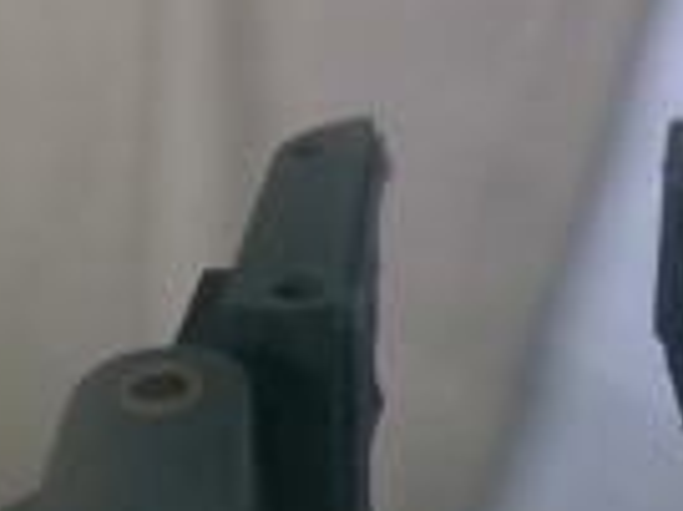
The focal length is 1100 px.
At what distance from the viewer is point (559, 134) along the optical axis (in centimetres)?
14.7

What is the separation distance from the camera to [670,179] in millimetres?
91

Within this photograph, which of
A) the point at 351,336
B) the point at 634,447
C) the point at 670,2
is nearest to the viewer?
the point at 351,336

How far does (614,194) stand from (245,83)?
0.06 metres

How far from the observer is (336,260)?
8.0 cm

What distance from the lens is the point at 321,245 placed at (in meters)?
0.08

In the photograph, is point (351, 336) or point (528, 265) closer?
point (351, 336)

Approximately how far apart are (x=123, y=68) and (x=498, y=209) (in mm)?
64

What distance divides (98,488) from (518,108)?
10.0 centimetres

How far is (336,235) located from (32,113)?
10.1cm

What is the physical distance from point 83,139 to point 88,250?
0.059 feet

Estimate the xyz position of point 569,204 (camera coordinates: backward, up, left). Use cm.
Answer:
(-14.2, 0.7, -3.0)

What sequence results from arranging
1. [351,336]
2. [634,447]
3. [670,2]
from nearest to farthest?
[351,336], [634,447], [670,2]

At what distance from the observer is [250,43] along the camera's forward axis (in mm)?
166

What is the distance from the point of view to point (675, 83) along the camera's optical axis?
0.481 ft

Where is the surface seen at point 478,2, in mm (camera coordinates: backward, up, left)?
(-158, 37, -20)

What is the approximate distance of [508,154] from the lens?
147 millimetres

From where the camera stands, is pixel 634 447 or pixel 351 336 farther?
pixel 634 447

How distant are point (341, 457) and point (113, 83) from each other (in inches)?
4.22

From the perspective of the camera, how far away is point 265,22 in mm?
166

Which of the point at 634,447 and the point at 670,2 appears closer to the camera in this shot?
the point at 634,447

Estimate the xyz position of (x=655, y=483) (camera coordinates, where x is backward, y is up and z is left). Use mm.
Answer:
(-127, -26, -36)

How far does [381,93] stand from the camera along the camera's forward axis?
0.513 feet
